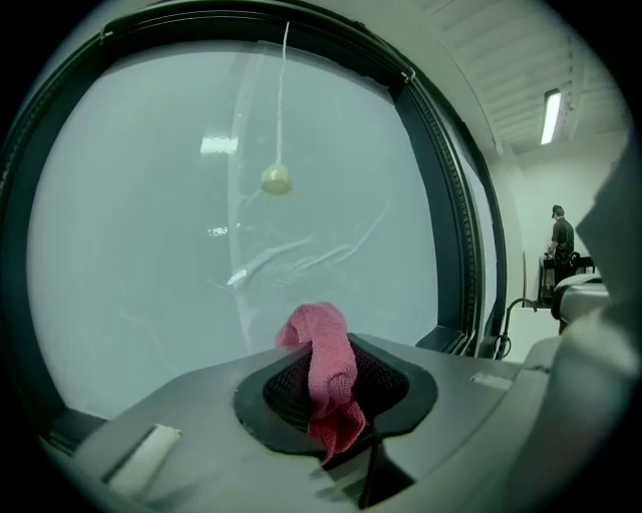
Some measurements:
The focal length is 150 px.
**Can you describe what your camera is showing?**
A pink cloth is draped over a dark, pointed-oval part in front of a large, dark-framed pale panel with a small pale yellow object hanging on a cord, while a person in dark clothes stands in the background on the right.

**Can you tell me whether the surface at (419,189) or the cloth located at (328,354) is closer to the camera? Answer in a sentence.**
The cloth located at (328,354) is closest.

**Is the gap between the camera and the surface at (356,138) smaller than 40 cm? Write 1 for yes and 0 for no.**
1

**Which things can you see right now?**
I can see a pink cloth, a pale yellow object hanging on a white cord, a large pale panel in a dark frame, a ceiling light and a person in a dark cap.

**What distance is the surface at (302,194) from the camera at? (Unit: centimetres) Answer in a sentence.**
It's 15.9 cm away.

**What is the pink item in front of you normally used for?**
Wiping and cleaning surfaces

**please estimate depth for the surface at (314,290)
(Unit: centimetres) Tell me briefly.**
16.4 cm from the camera.

